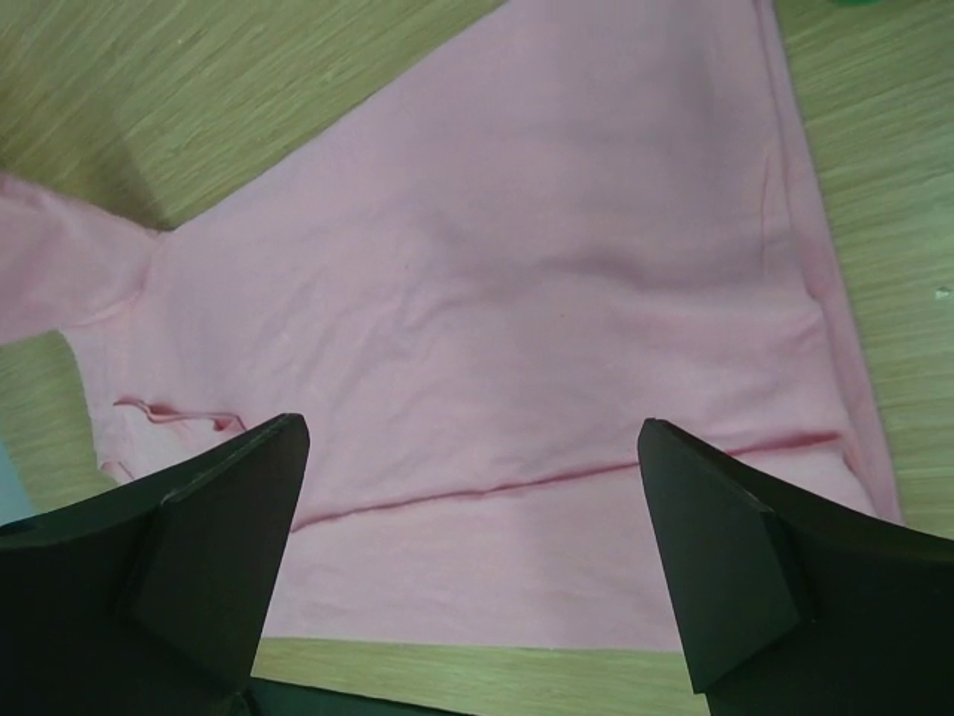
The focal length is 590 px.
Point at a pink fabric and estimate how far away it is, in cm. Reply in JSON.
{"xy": [558, 242], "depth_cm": 29.4}
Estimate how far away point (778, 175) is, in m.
0.240
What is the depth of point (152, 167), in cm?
43.2
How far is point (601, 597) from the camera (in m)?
0.340
